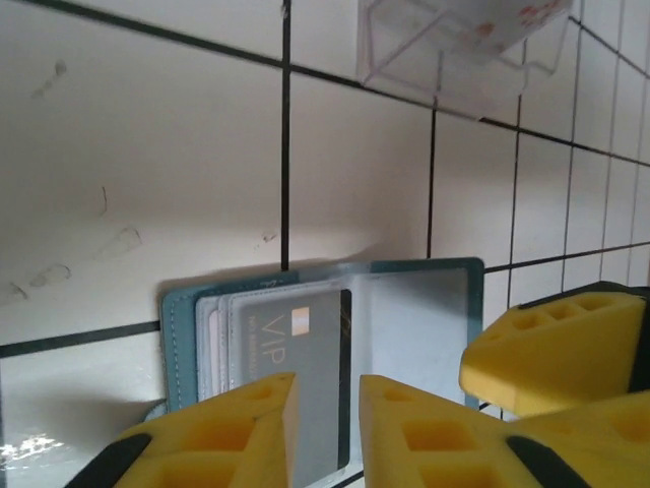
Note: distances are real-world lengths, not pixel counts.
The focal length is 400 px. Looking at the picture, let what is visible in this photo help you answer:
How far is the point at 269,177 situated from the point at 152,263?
2.24 inches

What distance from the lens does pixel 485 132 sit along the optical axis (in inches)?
10.33

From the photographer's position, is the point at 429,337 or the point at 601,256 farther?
the point at 601,256

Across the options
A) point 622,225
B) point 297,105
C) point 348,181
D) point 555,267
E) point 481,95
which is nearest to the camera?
point 297,105

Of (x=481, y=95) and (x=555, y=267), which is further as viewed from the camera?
(x=555, y=267)

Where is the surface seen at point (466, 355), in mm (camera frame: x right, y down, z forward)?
(49, 37, 138)

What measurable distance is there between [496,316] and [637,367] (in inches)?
6.32

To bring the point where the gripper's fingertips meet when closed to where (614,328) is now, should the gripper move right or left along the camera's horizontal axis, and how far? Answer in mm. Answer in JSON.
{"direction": "right", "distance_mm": 95}

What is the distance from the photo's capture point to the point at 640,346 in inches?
5.20

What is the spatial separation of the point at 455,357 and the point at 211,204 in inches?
6.42

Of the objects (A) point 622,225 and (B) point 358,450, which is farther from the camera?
(A) point 622,225

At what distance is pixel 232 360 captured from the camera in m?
0.15

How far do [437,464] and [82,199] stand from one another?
0.12 metres

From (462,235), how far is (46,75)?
224 millimetres

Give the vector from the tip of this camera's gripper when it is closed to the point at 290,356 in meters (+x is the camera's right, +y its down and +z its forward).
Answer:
(-0.015, 0.011, 0.071)

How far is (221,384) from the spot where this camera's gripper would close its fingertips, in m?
0.07

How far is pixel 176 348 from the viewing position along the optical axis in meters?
0.14

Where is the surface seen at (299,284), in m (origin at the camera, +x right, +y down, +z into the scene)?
(-0.010, 0.016, 0.169)

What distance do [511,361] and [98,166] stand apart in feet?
0.49

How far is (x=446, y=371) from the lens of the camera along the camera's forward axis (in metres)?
0.23

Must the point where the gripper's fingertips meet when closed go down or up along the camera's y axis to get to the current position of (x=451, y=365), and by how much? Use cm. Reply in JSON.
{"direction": "down", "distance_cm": 3.4}

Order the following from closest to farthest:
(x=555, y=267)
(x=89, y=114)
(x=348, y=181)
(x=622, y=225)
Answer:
(x=89, y=114), (x=348, y=181), (x=555, y=267), (x=622, y=225)

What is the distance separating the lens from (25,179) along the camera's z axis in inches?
4.51

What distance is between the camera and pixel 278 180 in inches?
6.60

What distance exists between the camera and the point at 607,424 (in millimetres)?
90

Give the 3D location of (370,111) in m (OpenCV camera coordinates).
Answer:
(0.023, -0.066, 0.196)

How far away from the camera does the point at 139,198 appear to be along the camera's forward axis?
13.4 cm
